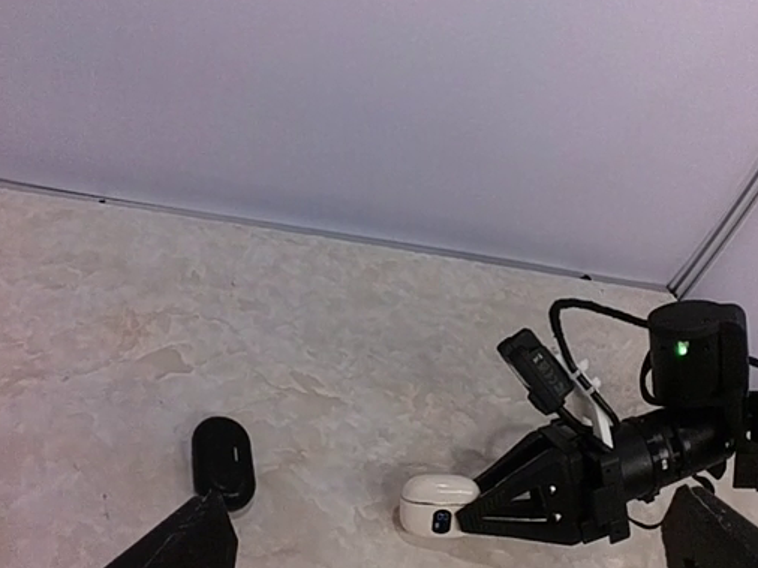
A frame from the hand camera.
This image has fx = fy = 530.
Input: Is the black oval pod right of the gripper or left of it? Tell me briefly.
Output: Hmm, left.
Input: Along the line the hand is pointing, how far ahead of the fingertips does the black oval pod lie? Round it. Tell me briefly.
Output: About 6 in.
